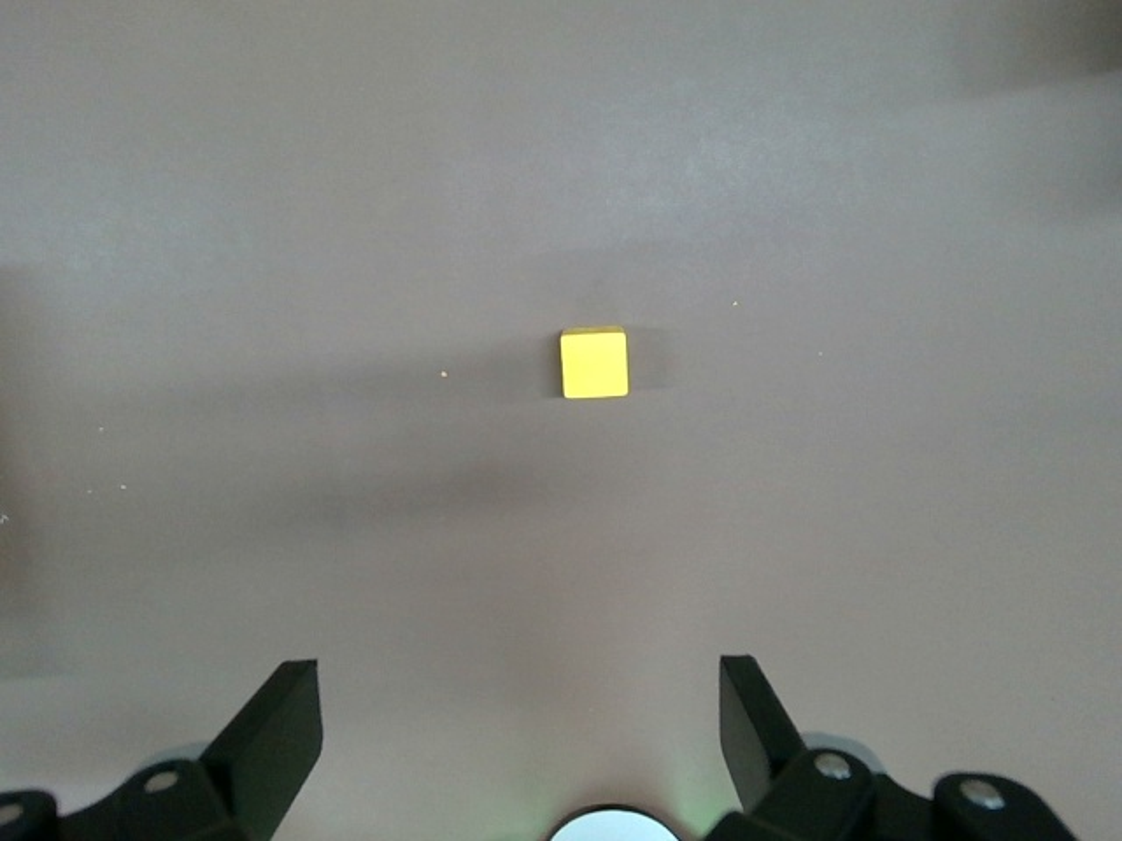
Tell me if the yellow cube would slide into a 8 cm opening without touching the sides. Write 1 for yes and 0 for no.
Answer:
1
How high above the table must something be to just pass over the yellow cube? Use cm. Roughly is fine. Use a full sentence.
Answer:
The top of the yellow cube is 5 cm above the table.
